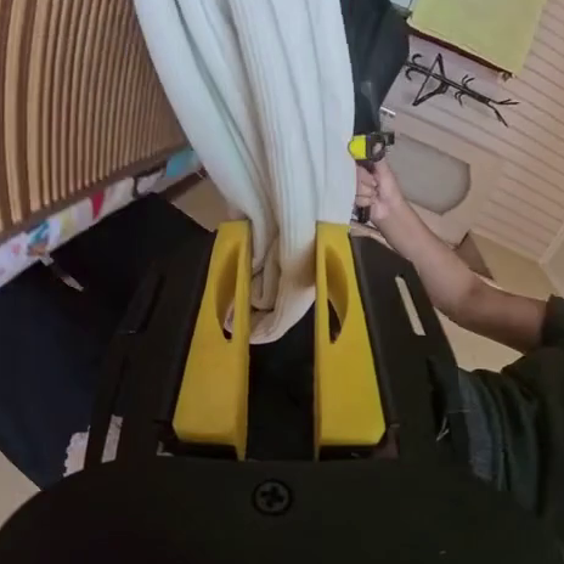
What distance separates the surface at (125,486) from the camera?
5 cm.
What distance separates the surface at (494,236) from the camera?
271 cm.
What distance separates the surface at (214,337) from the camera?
8 cm.
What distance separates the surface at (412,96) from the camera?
208 cm.
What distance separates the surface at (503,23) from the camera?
142 cm.
